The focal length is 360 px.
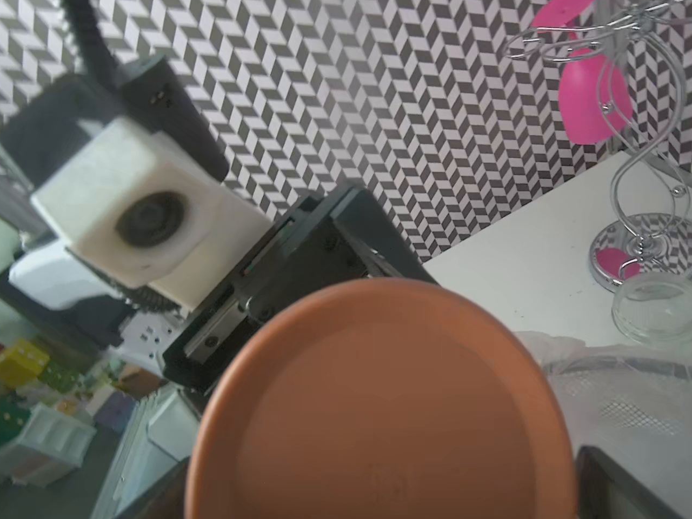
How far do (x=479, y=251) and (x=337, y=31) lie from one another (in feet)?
1.461

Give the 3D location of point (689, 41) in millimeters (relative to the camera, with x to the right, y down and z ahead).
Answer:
(465, -276, 476)

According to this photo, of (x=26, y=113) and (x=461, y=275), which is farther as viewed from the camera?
(x=461, y=275)

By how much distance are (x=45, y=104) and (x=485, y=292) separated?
0.634 m

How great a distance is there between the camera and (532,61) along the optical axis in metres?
0.628

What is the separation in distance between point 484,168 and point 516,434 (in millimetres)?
720

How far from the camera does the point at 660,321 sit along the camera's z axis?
0.457 metres

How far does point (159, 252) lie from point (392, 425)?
0.082 m

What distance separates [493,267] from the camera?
0.666 m

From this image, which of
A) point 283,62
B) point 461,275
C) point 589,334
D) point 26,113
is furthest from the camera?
point 461,275

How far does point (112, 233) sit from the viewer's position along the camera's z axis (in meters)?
0.099

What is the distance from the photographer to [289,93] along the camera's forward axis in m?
0.608

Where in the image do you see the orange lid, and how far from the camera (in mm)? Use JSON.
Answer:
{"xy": [380, 432], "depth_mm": 79}

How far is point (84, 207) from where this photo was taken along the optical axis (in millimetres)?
95

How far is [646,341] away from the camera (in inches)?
17.78

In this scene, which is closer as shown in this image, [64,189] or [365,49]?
[64,189]

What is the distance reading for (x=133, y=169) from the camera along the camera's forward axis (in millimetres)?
98

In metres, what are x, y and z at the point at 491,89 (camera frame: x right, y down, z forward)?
(0.262, -0.283, 0.645)
